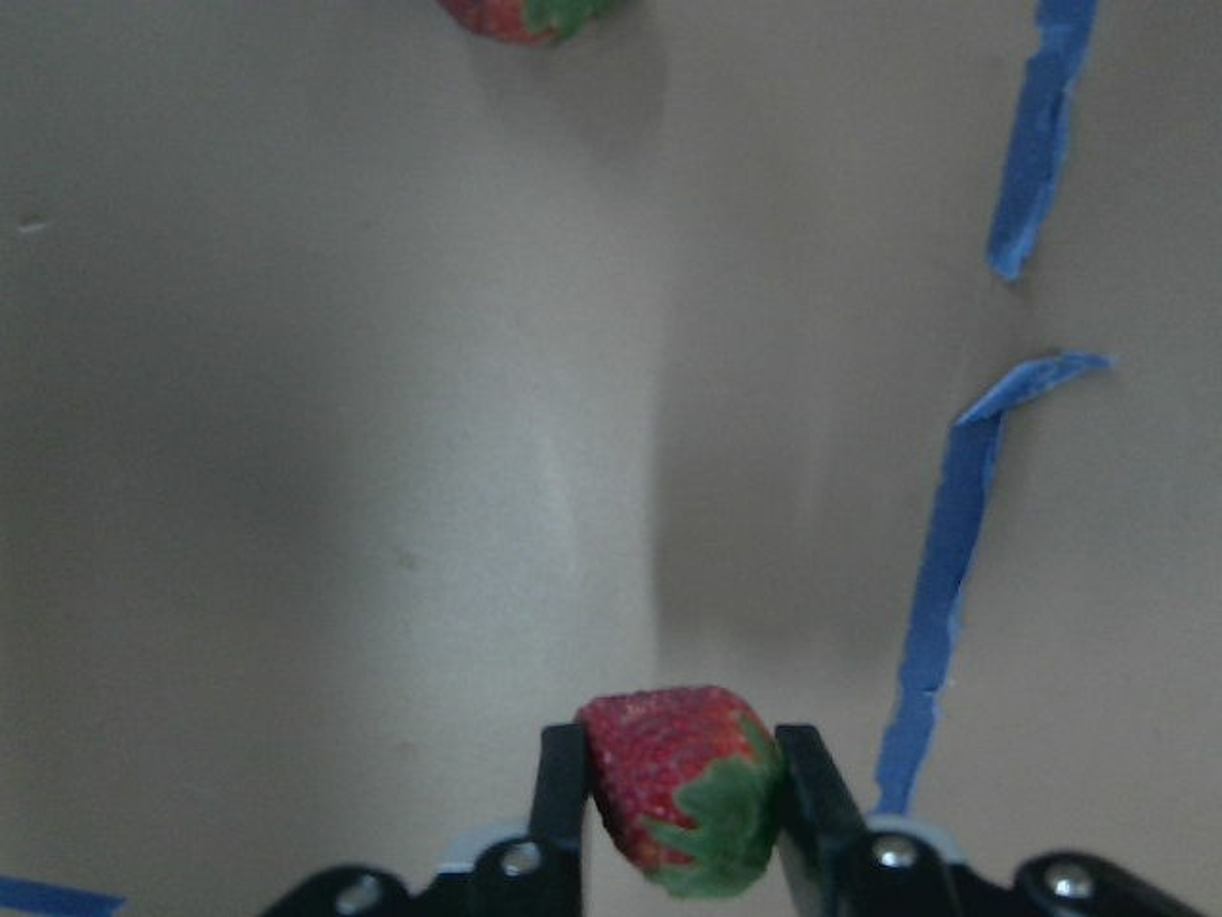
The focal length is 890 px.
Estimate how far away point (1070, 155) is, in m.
0.15
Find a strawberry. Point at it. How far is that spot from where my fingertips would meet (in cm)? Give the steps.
Where the fingertips would meet: at (680, 780), depth ~ 16.0 cm
Strawberry: at (684, 763), depth ~ 13.5 cm
Forward = object depth - fingertip depth = 13.5 - 16.0 = -2.5 cm
Right of the fingertips ~ -0.1 cm
Down from the fingertips ~ -1.2 cm
Distance = sqrt(forward**2 + right**2 + down**2) = sqrt((-2.5)**2 + (-0.1)**2 + (-1.2)**2) = 2.8 cm
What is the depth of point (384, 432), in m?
0.17
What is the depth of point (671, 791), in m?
0.13
